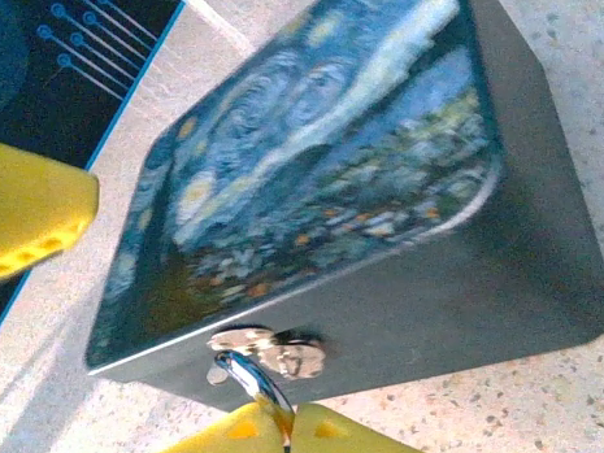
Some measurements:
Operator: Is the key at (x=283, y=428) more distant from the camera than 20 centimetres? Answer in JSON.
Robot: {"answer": false}
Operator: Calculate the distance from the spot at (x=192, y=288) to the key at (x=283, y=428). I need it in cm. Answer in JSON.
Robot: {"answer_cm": 8.8}
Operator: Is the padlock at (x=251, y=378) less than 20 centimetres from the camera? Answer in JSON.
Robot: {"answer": true}
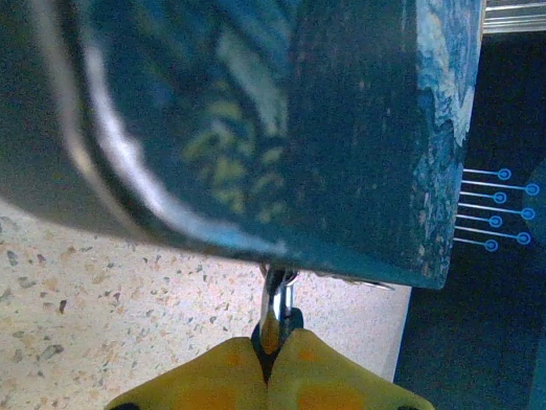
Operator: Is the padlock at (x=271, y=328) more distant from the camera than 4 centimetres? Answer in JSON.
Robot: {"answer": true}
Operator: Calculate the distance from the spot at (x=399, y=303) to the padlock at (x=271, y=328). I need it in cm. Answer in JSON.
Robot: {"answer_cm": 48.2}
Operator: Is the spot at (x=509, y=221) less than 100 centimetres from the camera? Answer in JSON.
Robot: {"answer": true}
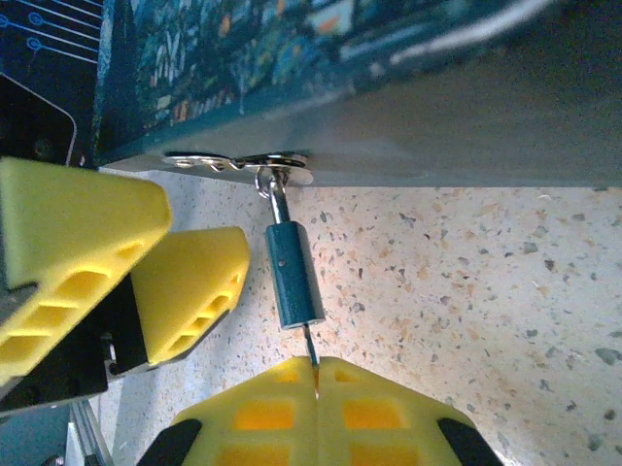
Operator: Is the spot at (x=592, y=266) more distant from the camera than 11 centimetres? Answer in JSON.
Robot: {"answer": false}
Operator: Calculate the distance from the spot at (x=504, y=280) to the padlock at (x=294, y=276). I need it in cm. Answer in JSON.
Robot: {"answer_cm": 5.2}
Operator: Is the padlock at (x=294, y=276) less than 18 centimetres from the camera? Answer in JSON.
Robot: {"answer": true}
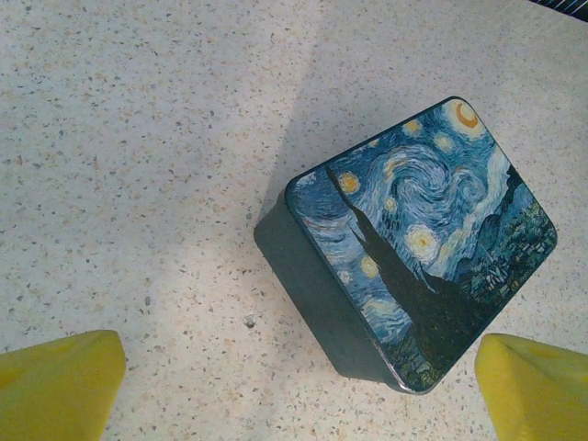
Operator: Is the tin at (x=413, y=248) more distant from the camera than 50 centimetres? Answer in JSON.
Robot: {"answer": false}
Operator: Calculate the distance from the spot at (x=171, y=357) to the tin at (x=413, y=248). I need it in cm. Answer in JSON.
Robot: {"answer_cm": 15.4}
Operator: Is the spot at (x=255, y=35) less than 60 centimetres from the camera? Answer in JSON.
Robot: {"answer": true}
